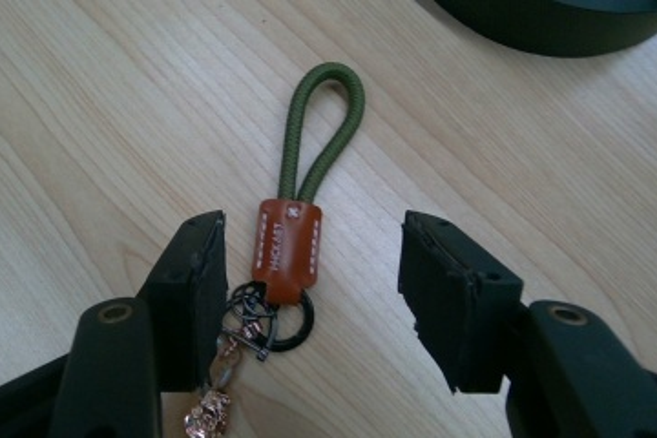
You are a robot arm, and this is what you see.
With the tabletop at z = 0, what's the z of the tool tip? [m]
about 0.052 metres
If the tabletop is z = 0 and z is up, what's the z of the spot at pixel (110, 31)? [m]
about 0.000 metres
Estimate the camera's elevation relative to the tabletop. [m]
about 0.164 metres
